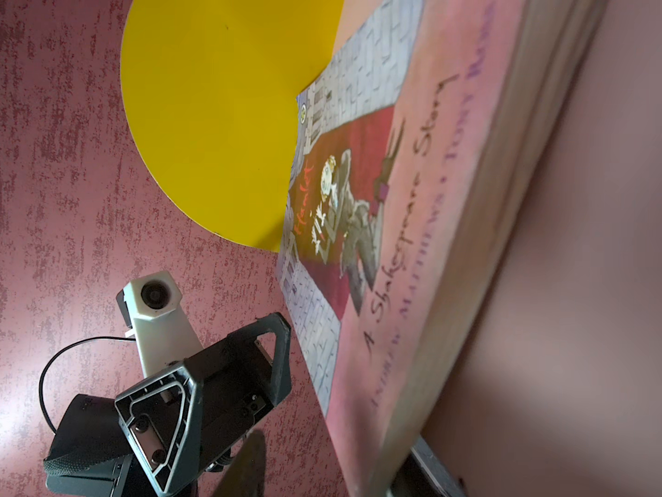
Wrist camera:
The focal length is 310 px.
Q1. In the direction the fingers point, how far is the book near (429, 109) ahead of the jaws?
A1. approximately 0.014 m

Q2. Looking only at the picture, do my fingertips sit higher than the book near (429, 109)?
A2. no

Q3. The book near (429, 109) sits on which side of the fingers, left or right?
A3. right

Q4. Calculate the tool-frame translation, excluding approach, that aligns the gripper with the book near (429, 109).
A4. 0.026 m right, 0.086 m up

